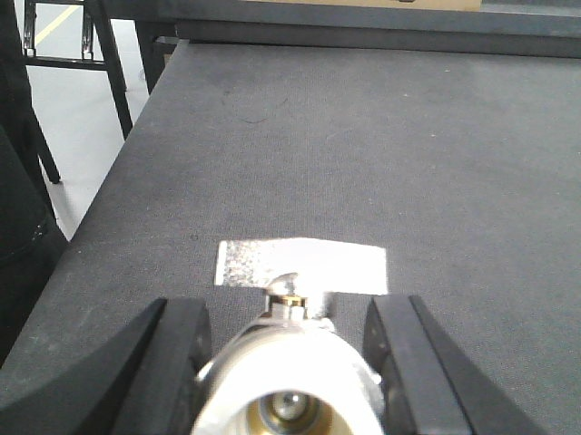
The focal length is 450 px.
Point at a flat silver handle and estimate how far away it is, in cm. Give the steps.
Location: (304, 265)
Edges: (300, 284), (303, 238)
Apparent size = √((303 − 300)² + (284 − 238)²) = 46 px
Real size ≈ 1.3 cm
Distance = focal length × real size / apparent size = 450 × 1.3 / 46 = 12.7 cm
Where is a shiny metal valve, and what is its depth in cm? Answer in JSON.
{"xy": [290, 363], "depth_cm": 8.8}
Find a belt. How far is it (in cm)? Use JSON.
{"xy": [363, 136], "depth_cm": 63.9}
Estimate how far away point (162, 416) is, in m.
0.073
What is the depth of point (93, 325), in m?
0.398
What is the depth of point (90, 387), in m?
0.076
